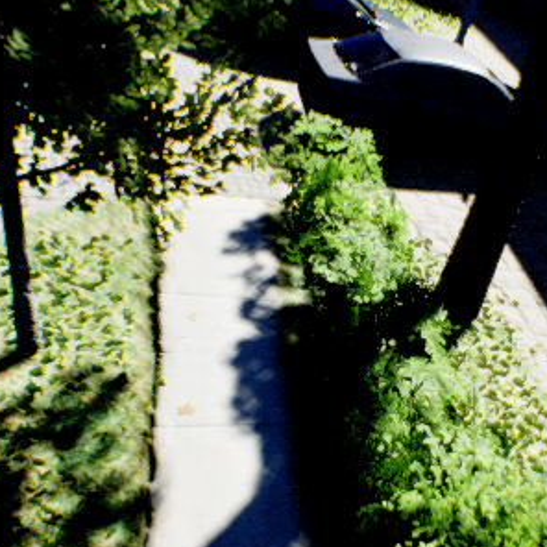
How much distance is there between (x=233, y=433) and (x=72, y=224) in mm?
3210

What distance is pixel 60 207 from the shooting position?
23.5 ft

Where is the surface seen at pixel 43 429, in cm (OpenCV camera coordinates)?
(-170, 123, 483)

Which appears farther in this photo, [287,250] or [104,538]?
[287,250]

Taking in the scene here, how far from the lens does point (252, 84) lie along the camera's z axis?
451 centimetres

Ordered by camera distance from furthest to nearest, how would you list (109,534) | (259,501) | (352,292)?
(352,292) > (259,501) > (109,534)

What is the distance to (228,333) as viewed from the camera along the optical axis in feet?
19.5

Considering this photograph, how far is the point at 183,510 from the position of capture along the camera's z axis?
439 cm

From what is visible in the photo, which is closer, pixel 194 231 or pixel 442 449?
pixel 442 449

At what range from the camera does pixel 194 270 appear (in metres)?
6.66

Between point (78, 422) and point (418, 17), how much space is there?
17.0 m

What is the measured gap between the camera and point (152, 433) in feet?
16.1

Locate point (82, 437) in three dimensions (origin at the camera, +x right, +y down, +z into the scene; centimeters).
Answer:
(-143, 129, 481)

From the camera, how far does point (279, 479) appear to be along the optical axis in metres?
4.69

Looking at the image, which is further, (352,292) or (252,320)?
(252,320)

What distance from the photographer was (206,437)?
494cm

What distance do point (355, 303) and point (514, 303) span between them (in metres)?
3.24

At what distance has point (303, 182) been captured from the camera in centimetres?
701

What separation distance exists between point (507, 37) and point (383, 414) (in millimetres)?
18459

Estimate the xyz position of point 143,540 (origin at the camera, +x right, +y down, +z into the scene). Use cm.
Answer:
(-88, 188, 418)

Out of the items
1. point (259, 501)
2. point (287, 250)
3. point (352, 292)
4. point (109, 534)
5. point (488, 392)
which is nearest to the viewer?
point (109, 534)

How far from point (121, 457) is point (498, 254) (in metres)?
4.26

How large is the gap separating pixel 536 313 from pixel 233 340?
157 inches
